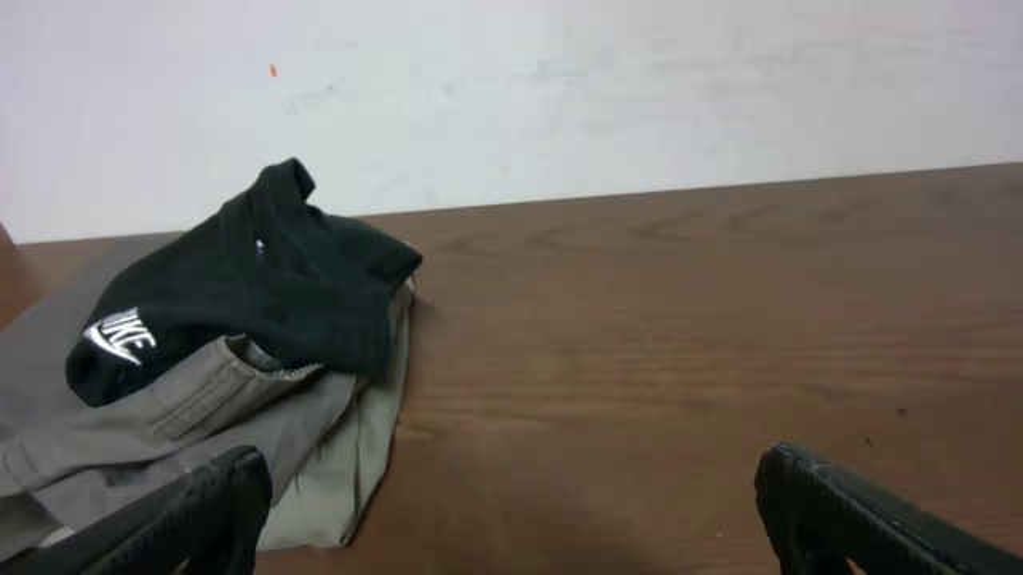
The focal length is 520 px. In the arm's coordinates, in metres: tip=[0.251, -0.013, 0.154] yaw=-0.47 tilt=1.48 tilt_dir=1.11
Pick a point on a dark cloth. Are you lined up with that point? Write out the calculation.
Dark cloth: pixel (282, 273)
Going straight down, the gripper lands: below the image
Error right in the image ≈ -0.137 m
Error up in the image ≈ 0.194 m
Image right, in the arm's axes = (cos(yaw), sin(yaw)) = (cos(-0.47), sin(-0.47)) = (0.892, -0.453)
Image up, in the arm's axes = (-sin(yaw), cos(yaw)) = (0.453, 0.892)
Move = error right * image right + error up * image up = -0.137 * (0.892, -0.453) + 0.194 * (0.453, 0.892) = (-0.034, 0.235) m
Target = tip + move = (0.251, -0.013) + (-0.034, 0.235) = (0.217, 0.222) m
Length of the move = sqrt((-0.034)^2 + 0.235^2) = 0.237 m
Lined up (within 0.02 m)? 0.237 >= 0.02, so no
